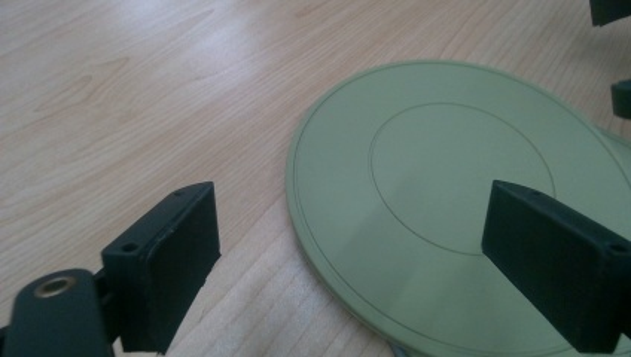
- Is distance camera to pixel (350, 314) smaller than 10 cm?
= No.
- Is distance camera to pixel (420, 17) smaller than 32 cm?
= Yes.
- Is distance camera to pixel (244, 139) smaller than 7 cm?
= No.
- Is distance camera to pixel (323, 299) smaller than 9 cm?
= No.
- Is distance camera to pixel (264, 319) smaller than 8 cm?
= No.
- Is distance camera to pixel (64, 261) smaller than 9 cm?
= No.
